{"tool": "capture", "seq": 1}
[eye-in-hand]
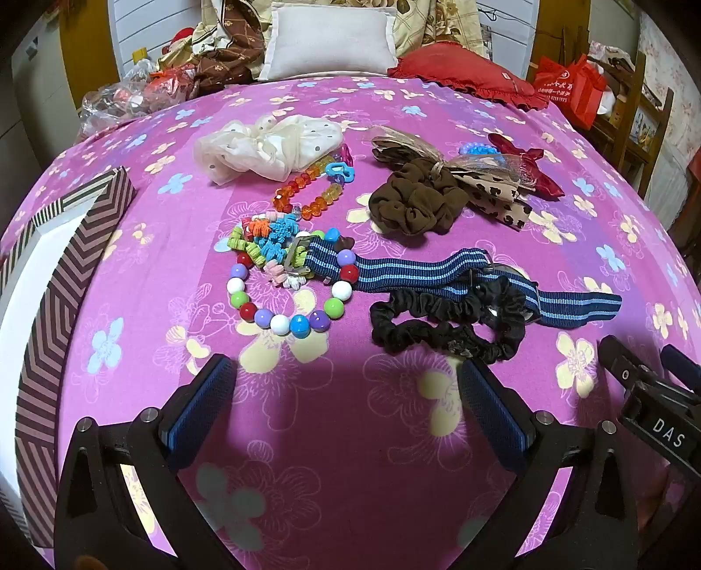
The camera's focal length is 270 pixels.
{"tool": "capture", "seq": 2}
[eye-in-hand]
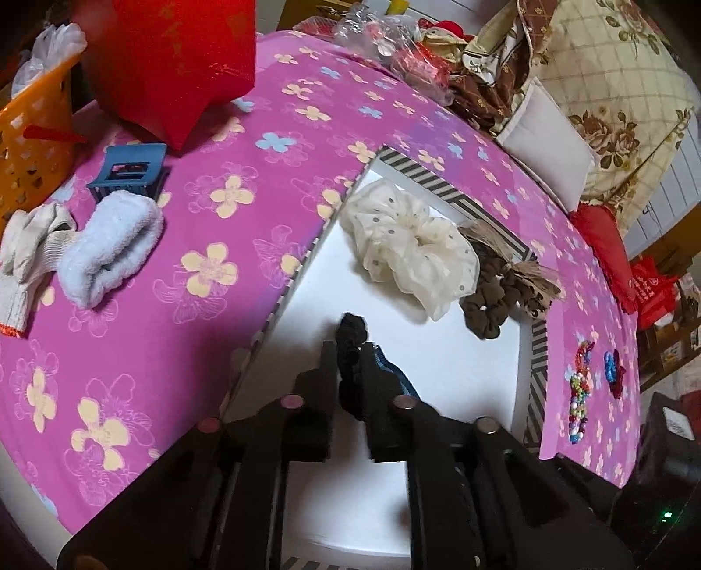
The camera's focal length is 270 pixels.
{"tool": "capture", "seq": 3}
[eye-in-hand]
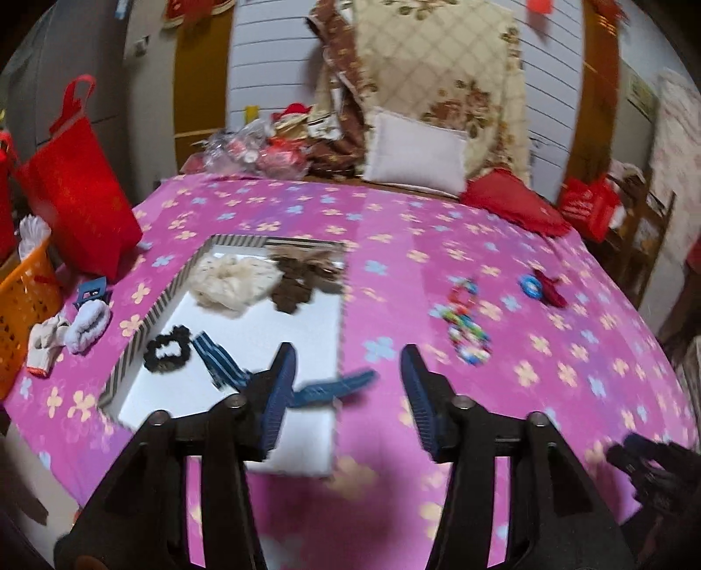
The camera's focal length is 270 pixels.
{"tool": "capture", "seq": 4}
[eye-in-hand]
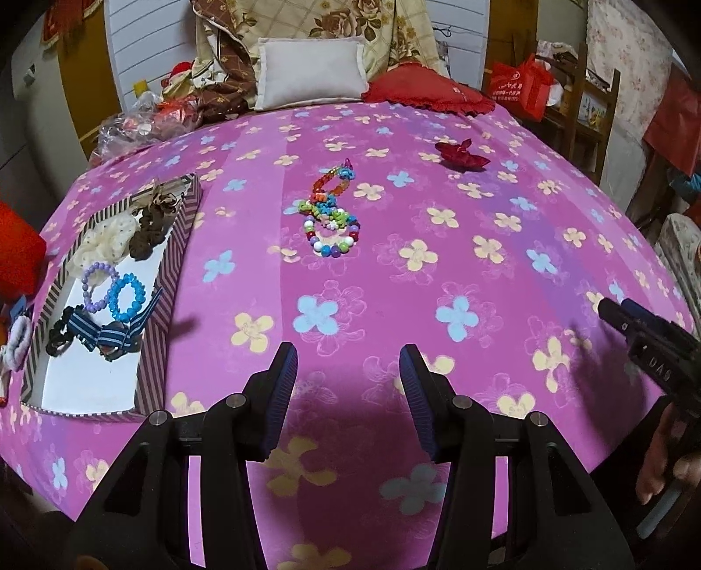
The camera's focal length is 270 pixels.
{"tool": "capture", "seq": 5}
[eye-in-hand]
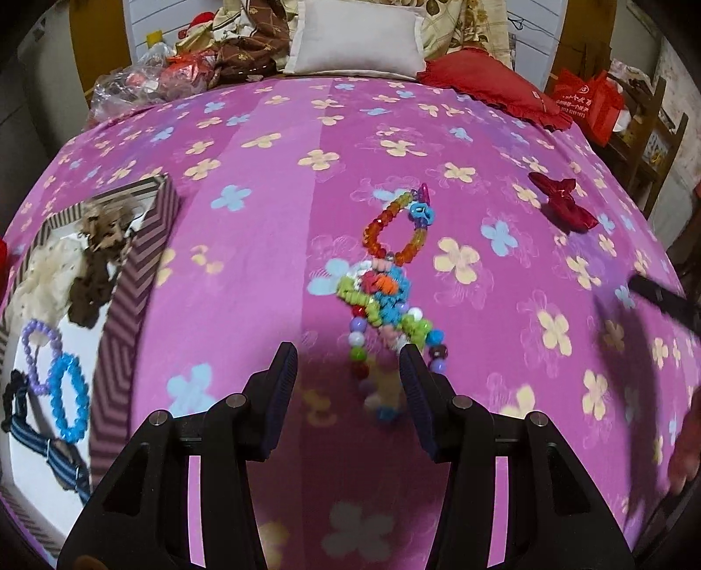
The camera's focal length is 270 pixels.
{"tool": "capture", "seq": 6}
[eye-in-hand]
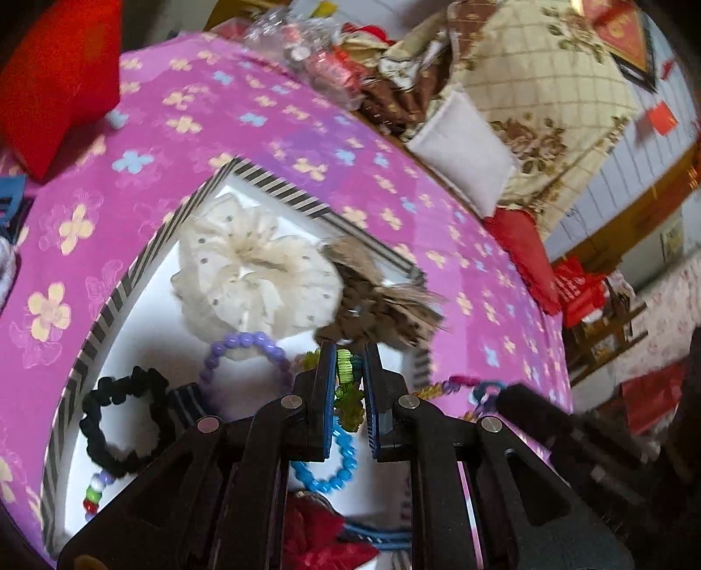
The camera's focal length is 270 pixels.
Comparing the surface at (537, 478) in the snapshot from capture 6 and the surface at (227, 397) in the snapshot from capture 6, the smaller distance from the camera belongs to the surface at (537, 478) in the snapshot from capture 6.
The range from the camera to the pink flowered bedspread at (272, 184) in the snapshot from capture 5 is 22.5 cm.
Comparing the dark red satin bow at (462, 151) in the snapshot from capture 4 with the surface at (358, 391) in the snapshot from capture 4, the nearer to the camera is the surface at (358, 391) in the snapshot from capture 4.
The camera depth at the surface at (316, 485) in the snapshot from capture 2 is 12.5 cm.
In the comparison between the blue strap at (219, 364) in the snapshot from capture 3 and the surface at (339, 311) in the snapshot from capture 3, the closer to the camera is the blue strap at (219, 364) in the snapshot from capture 3.
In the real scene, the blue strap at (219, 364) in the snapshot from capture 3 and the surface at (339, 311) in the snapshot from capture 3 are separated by 16.4 cm, point to point.
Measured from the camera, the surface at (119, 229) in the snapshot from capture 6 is 14.8 cm away.
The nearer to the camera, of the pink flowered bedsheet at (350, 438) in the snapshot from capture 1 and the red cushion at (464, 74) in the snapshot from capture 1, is the pink flowered bedsheet.
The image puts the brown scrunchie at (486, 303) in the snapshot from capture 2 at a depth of 21.4 cm.
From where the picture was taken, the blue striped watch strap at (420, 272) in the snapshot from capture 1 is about 13.3 cm away.
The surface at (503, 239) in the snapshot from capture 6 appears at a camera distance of 75.4 cm.
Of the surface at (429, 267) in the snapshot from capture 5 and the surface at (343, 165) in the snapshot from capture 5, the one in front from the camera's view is the surface at (429, 267) in the snapshot from capture 5.
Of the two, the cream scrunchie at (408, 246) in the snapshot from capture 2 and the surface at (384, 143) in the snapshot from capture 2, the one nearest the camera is the cream scrunchie at (408, 246) in the snapshot from capture 2.
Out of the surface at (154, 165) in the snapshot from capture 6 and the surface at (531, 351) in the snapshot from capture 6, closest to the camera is the surface at (154, 165) in the snapshot from capture 6.
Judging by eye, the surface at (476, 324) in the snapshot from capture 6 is 37.6 cm from the camera.
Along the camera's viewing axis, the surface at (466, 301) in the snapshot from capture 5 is 16.8 cm out.
